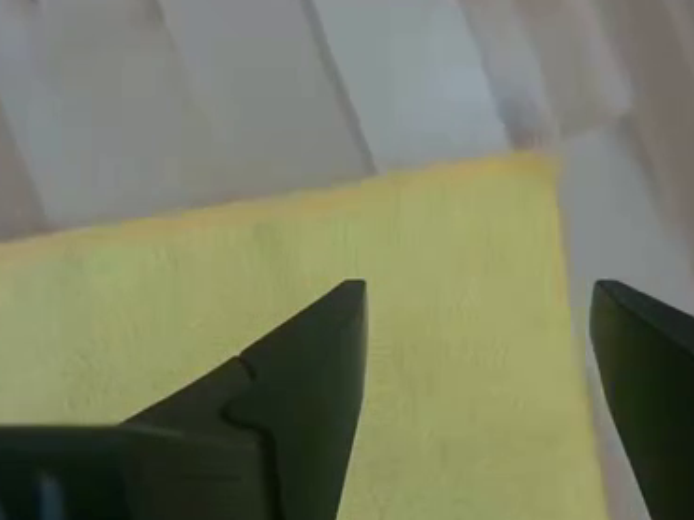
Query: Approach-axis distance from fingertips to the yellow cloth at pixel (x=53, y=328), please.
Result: That'd be 2.2in.
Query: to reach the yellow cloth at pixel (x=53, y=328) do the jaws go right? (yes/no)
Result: no
